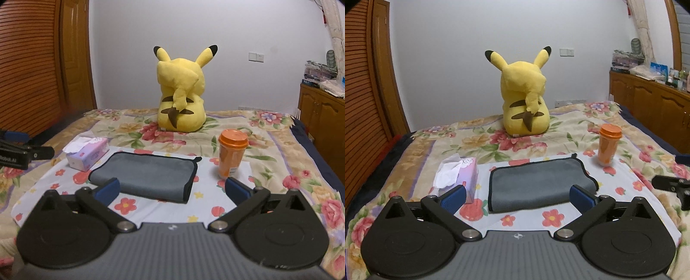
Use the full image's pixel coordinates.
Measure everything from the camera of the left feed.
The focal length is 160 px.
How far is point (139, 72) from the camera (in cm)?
168.1
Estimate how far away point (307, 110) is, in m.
1.21
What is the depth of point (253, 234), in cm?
4.6
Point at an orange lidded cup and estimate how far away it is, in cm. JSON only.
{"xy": [232, 153], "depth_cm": 38.6}
